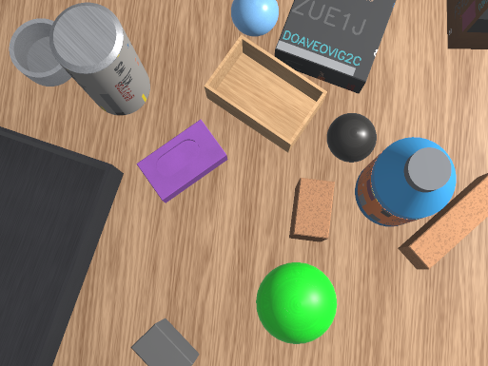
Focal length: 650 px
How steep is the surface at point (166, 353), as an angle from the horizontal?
about 0°

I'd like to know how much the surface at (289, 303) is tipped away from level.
about 12°

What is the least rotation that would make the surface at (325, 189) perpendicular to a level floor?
about 90°

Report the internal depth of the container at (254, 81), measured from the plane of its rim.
about 3.6 cm

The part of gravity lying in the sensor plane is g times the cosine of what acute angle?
about 82°

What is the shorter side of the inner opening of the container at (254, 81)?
about 5.0 cm

